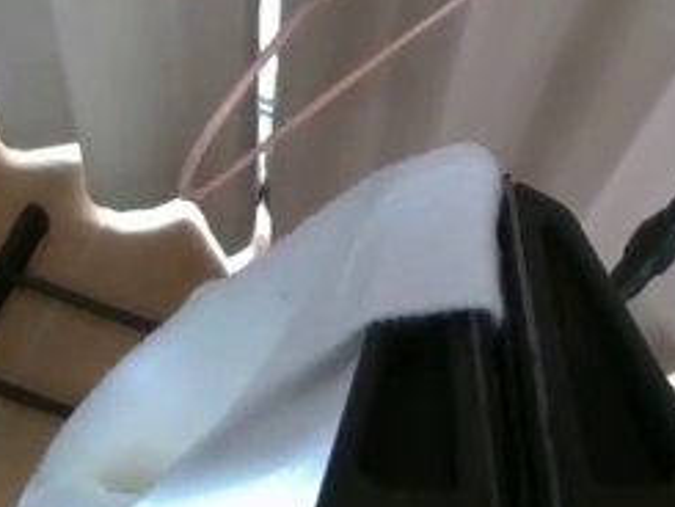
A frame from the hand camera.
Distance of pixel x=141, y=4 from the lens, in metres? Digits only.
1.07
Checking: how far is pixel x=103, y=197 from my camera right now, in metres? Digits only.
1.46
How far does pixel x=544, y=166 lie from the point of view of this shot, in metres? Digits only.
1.06
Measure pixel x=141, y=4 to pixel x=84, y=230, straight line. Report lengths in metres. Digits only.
0.52
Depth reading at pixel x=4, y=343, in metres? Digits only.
1.40
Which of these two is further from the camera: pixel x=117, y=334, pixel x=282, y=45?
pixel x=117, y=334
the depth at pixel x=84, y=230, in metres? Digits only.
1.49
